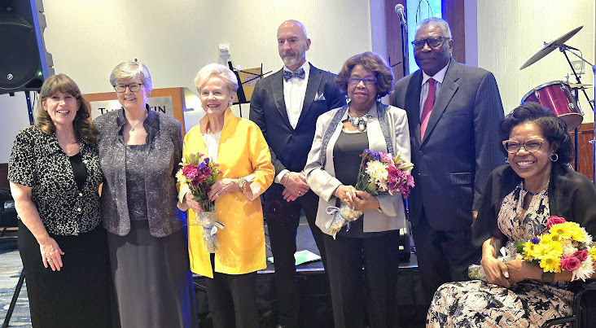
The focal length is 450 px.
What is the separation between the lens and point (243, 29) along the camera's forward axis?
20.4 ft

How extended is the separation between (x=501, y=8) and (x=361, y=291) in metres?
4.30

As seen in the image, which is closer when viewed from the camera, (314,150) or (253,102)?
(314,150)

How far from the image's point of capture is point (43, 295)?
263 centimetres

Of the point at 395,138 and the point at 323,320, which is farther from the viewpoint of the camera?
the point at 323,320

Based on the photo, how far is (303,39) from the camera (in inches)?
120

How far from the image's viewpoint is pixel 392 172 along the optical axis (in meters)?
2.26

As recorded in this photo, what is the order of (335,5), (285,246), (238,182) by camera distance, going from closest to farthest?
1. (238,182)
2. (285,246)
3. (335,5)

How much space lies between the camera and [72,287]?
266cm

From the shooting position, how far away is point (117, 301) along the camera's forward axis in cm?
269

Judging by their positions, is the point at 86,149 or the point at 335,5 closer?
the point at 86,149

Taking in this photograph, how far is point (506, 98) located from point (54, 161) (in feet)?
16.4

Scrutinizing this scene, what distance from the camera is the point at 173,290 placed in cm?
265

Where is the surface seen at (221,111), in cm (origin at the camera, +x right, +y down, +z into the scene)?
(-43, -30, 257)

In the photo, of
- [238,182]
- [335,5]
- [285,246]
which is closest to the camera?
[238,182]

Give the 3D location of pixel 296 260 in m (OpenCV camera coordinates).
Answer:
(-0.01, 0.78, 3.64)

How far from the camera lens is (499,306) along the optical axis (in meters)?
2.05

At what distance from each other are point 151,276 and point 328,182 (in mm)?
1151

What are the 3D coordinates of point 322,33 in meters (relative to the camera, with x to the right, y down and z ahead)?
(0.32, -1.74, 6.09)

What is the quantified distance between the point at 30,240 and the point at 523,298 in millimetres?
2609

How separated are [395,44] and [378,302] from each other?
13.7ft

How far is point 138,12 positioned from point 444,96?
5.16 meters

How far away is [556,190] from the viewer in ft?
6.79
